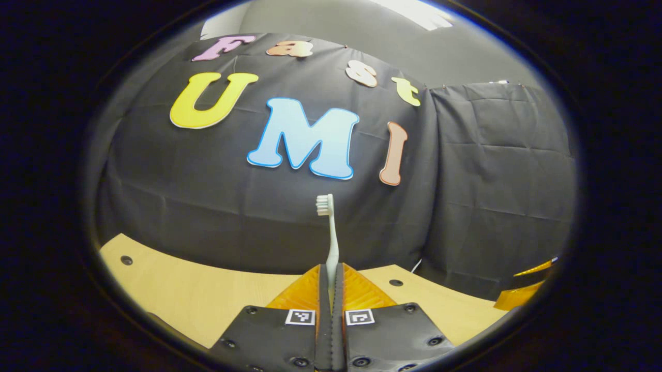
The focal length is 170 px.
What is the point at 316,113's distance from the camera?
0.582 metres

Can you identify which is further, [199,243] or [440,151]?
[440,151]

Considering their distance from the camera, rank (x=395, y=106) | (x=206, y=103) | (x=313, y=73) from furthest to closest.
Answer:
(x=395, y=106)
(x=313, y=73)
(x=206, y=103)

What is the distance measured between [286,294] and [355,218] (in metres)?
0.586

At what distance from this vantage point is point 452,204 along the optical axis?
2.283 feet

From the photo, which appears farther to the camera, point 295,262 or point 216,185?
point 295,262

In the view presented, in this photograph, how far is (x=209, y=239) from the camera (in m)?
0.436

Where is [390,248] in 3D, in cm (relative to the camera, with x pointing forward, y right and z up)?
(75.3, 29.8, -32.7)

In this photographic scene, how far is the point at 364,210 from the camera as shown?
0.673m

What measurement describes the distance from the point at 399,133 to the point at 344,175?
1.261 ft

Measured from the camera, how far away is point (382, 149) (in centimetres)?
68.3

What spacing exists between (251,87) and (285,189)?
482mm

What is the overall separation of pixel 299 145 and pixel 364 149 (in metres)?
0.275

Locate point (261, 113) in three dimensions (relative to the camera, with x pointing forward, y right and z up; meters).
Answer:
(0.496, -0.252, 0.315)

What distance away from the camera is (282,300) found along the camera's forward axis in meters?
0.078

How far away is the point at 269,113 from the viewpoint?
0.508 metres

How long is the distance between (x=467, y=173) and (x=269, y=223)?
931 millimetres

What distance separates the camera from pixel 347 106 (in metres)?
0.642

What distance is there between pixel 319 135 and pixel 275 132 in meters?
0.164

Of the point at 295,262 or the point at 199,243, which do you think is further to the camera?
the point at 295,262

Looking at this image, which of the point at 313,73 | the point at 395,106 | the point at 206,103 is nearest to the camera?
the point at 206,103

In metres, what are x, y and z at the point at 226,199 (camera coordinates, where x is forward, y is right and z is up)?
(0.466, -0.347, -0.030)

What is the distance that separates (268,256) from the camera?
0.528 metres
